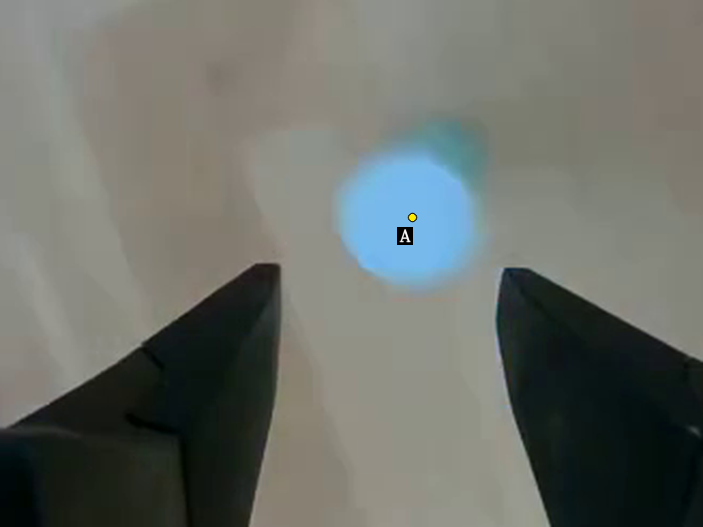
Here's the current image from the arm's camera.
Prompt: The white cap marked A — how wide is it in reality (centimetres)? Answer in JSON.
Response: {"result_cm": 2.8}

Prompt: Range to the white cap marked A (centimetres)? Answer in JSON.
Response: {"result_cm": 13.3}

